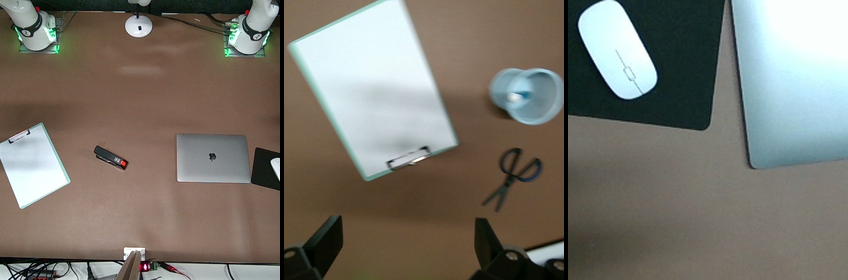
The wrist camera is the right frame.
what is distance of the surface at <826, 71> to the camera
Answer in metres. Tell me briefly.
Relative to the camera, the surface at <826, 71> sits at a depth of 0.538m.
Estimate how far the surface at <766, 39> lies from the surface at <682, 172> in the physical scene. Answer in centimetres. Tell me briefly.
The actual distance between the surface at <682, 172> and the surface at <766, 39> is close to 18.1cm.
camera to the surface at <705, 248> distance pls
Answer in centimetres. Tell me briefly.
From the lens, the surface at <705, 248> is about 57.8cm away.
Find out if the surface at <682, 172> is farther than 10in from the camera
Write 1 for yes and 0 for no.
1
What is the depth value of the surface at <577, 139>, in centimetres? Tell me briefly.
The surface at <577, 139> has a depth from the camera of 56.1cm.
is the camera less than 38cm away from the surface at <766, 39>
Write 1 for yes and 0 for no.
0
